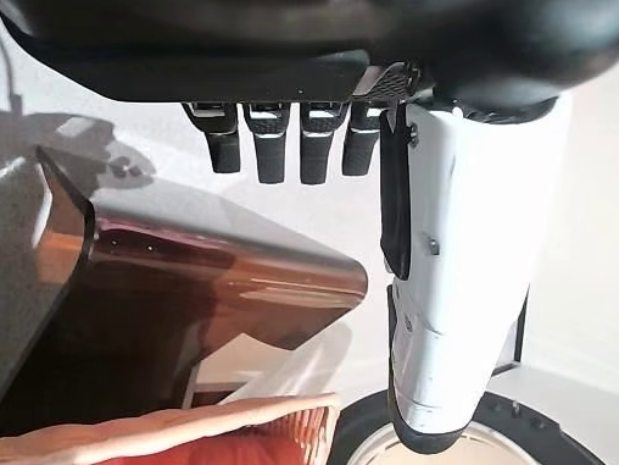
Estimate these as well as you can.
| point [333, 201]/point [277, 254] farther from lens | point [333, 201] |
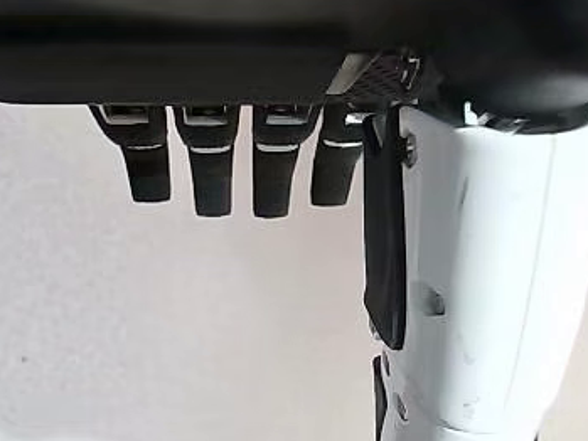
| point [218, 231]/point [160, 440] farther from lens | point [218, 231] |
